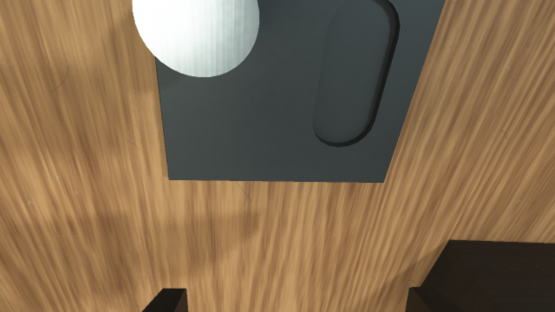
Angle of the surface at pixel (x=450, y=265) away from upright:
0°
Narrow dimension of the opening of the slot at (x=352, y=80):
3 centimeters
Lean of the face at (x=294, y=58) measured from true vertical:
90°
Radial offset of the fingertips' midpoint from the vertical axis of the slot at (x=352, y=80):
6 centimeters
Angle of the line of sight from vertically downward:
33°
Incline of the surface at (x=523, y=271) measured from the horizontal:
90°
